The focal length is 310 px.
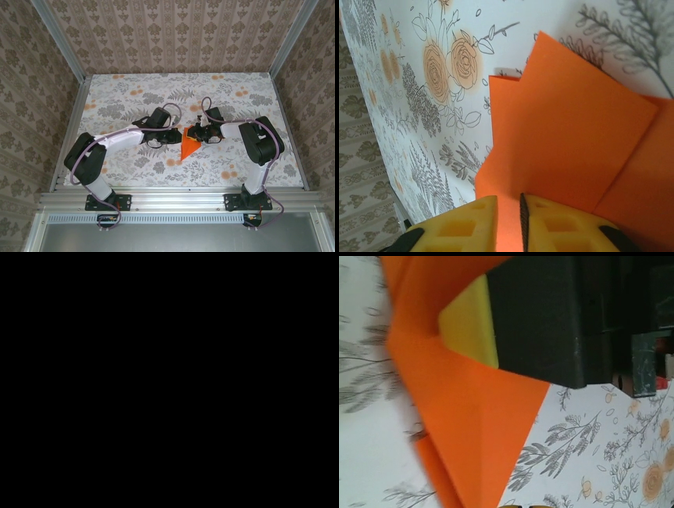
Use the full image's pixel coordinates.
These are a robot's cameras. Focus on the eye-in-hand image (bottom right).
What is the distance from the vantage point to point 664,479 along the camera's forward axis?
0.31 meters

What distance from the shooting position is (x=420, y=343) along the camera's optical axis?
0.494ft

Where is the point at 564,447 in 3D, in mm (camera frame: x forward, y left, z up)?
(218, -42, -48)

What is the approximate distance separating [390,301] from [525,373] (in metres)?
0.07

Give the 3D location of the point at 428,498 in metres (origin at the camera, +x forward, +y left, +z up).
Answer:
(0.158, 0.041, -0.061)

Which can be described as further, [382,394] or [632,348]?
[382,394]

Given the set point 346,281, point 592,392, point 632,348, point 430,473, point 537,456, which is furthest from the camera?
point 592,392

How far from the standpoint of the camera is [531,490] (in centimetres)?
20.1

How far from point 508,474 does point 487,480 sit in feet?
0.05

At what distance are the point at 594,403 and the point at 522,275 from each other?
0.483 ft

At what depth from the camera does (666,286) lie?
9.5 cm

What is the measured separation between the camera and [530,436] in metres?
0.20

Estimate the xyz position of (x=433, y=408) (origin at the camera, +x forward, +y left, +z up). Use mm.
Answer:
(156, 37, -14)

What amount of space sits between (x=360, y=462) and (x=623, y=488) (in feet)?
0.73

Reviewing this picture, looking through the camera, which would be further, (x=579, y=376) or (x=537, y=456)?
(x=537, y=456)

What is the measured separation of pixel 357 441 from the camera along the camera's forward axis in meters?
0.14

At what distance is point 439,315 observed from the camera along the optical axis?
0.474 ft

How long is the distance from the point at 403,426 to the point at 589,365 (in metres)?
0.09

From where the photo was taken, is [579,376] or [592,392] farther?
[592,392]

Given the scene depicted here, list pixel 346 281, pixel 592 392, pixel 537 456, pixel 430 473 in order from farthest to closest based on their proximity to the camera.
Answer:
pixel 592 392, pixel 537 456, pixel 430 473, pixel 346 281

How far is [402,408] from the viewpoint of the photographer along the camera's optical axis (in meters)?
0.15

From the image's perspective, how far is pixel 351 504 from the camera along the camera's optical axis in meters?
0.14

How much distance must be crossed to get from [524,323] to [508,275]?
0.060ft
